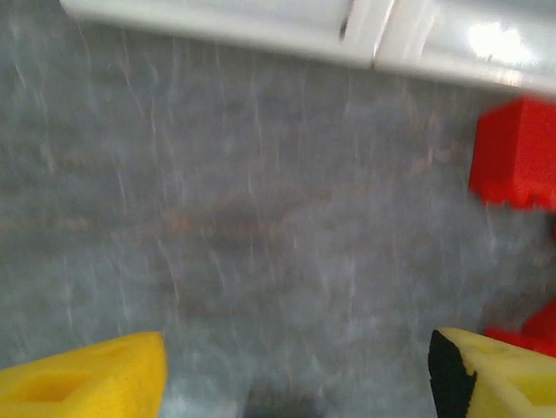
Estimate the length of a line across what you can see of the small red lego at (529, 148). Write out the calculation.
True size ≈ 4.7 cm
Edge pixels: (521, 208), (536, 100)
Size in pixels = sqrt((536 - 521)^2 + (208 - 100)^2) = 109 px
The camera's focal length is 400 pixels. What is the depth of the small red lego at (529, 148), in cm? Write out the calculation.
Distance = focal length * true size / size in pixels = 400 * 4.7 / 109 = 17.2 cm
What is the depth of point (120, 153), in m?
0.170
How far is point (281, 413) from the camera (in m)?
0.172
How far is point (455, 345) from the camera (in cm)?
7.9
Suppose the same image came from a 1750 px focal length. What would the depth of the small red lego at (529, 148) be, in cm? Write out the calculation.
Distance = focal length * true size / size in pixels = 1750 * 4.7 / 109 = 75.5 cm
